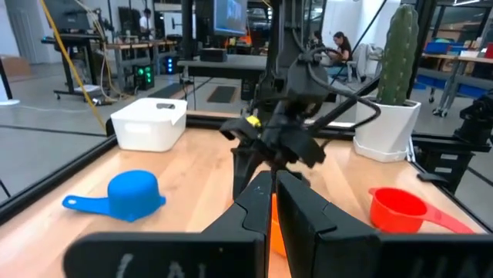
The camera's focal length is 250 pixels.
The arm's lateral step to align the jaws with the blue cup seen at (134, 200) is 17.8 centimeters to the left.
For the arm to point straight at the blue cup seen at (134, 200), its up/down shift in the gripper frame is 15.0 centimeters down.
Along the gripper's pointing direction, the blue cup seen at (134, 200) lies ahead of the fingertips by 21.6 centimeters.
